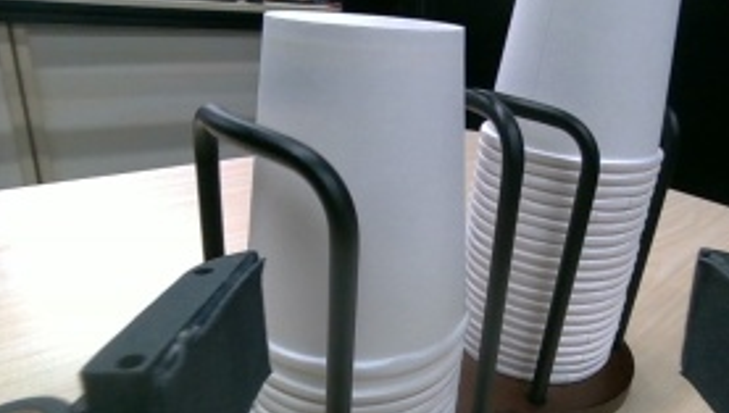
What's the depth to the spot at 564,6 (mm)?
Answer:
about 196 millimetres
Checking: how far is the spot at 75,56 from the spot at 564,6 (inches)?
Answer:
about 61.8 inches
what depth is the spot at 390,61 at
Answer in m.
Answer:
about 0.138 metres
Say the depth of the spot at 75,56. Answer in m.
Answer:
about 1.522 metres
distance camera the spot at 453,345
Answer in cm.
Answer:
about 17.6 centimetres
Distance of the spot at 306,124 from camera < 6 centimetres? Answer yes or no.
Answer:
no
